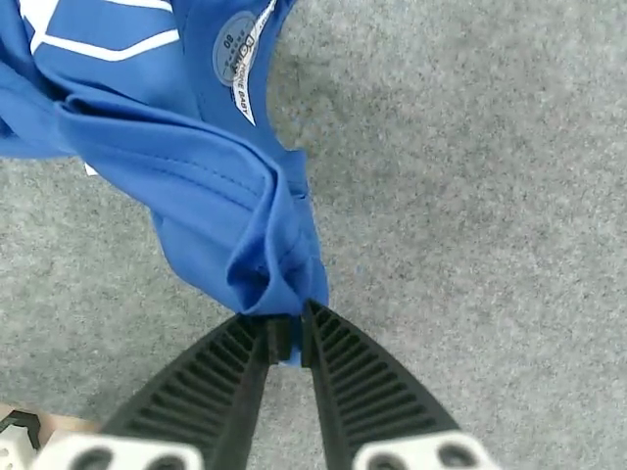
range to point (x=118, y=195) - 9.8 inches
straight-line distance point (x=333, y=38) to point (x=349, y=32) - 0.4 inches
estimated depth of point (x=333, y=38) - 10.1 inches
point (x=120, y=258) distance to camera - 10.0 inches
